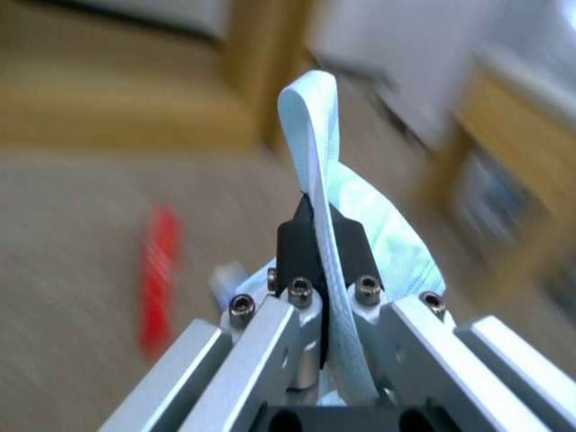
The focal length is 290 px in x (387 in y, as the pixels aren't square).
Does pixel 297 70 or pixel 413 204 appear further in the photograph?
pixel 413 204

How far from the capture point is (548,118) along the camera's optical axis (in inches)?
25.01

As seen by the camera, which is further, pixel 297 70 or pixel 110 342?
pixel 297 70

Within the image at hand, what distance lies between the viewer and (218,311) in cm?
52.6

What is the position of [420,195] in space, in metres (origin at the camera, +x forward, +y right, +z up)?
(1.019, 0.469, 0.054)

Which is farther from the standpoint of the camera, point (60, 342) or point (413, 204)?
point (413, 204)

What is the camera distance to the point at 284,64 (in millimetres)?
754

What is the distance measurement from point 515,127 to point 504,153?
0.05m

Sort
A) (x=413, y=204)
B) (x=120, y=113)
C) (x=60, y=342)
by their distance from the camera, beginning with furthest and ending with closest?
(x=413, y=204) → (x=120, y=113) → (x=60, y=342)

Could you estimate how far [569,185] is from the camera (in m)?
0.60

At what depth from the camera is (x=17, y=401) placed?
1.200 ft

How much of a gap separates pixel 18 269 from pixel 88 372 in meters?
0.19

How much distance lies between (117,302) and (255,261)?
0.26m

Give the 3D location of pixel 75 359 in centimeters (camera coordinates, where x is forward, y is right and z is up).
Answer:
(41.2, -30.4, -15.4)

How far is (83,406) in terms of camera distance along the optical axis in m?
0.38

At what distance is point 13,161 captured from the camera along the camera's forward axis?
59.1 cm

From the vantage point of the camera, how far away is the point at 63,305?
1.484 feet

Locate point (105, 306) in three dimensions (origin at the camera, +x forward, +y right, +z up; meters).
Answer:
(0.470, -0.296, -0.111)

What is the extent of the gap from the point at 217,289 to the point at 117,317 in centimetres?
16.7

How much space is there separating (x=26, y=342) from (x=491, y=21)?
4.628 feet

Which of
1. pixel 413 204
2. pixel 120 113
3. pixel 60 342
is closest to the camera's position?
pixel 60 342

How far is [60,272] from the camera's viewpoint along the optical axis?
0.48m

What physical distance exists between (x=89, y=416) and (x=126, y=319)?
0.381 ft
